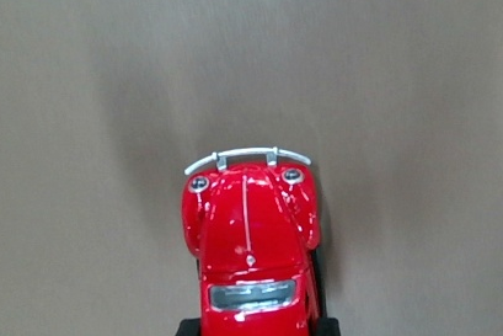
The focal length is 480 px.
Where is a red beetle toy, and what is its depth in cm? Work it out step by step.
Pixel: (250, 208)
Opposite edges: (201, 303), (320, 298)
Span in the image = √((320 − 201)² + (303 − 298)²) = 119 px
Actual span ≈ 3.9 cm
Depth = focal length × actual span ÷ span in the image = 480 × 3.9 ÷ 119 = 15.7 cm
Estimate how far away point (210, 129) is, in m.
0.172
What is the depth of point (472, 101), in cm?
16.8
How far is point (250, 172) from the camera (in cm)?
14.7
